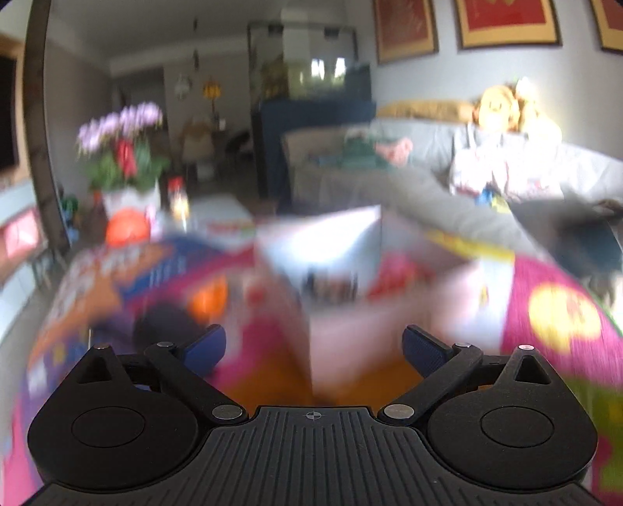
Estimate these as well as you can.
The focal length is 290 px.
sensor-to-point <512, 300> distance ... 30 centimetres
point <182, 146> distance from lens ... 325 centimetres
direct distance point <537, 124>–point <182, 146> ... 364 centimetres
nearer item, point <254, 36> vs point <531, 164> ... point <531, 164>
